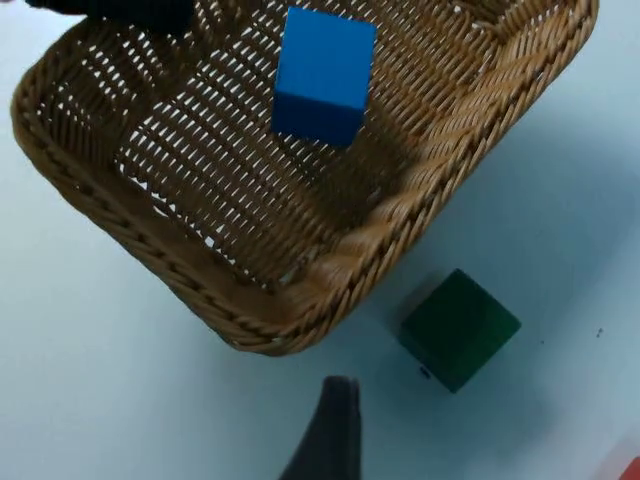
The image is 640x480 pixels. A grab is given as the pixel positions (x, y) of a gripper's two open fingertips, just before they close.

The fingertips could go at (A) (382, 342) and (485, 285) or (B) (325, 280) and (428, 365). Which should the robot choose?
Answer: A

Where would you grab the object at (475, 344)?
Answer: [[406, 283], [503, 389]]

